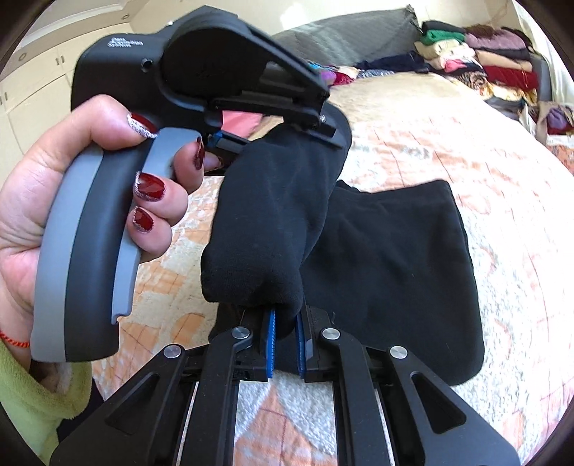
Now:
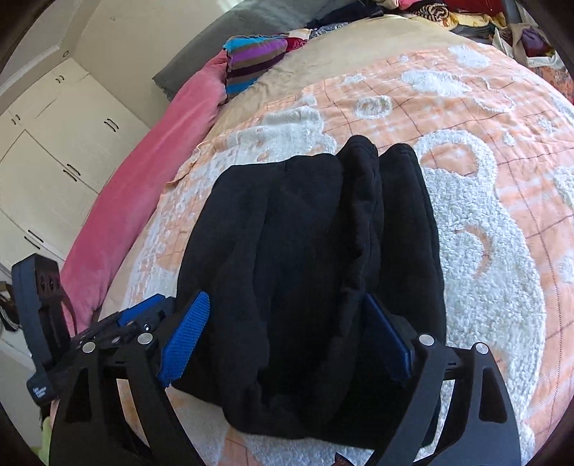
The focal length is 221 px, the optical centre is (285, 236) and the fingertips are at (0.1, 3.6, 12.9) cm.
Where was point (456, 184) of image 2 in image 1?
[475, 218]
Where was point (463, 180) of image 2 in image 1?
[480, 216]
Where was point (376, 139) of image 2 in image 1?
[418, 178]
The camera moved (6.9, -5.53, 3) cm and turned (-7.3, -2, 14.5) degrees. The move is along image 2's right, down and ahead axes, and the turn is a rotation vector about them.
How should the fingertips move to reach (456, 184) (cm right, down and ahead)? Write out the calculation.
Same point in image 1: (475, 218)
Lens distortion: too large to triangulate
Estimated depth ≈ 14.2 cm
Right of the camera ≈ 14.6 cm
Down from the camera ≈ -4.4 cm
Offset = (right, down, depth) - fingertips = (14.6, -4.4, 14.2) - (0.1, 3.6, 12.9) = (14.5, -8.0, 1.3) cm
Would closing now pinch that exact spot? no
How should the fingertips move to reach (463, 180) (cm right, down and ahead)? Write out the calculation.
Same point in image 1: (480, 216)
Lens distortion: too large to triangulate
Estimated depth ≈ 13.8 cm
Right of the camera ≈ 15.3 cm
Down from the camera ≈ -4.7 cm
Offset = (right, down, depth) - fingertips = (15.3, -4.7, 13.8) - (0.1, 3.6, 12.9) = (15.2, -8.3, 0.9) cm
Would closing now pinch that exact spot? no
